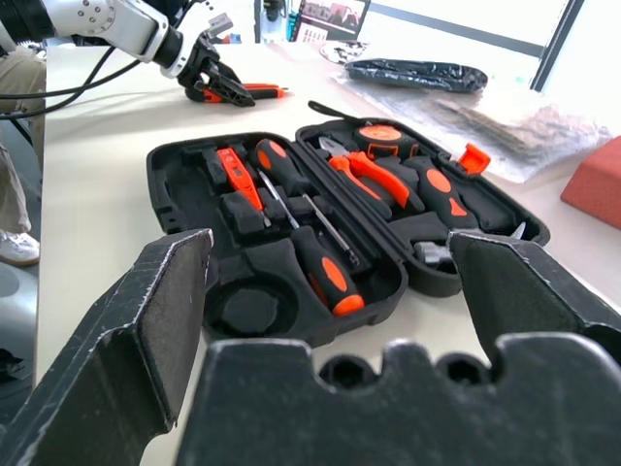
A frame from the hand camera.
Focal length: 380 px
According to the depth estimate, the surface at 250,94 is 20.9 inches from the camera.
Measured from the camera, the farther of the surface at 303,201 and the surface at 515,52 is the surface at 515,52.
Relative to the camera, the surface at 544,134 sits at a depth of 19.1 inches.
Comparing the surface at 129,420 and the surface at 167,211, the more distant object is the surface at 167,211.
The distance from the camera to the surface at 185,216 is 12.3 inches.
